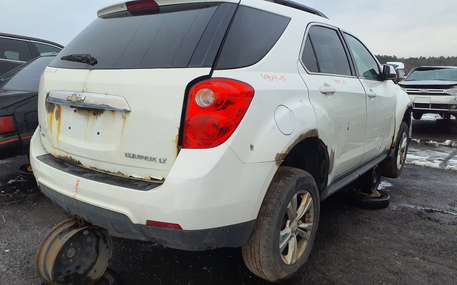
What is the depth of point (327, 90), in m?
2.150
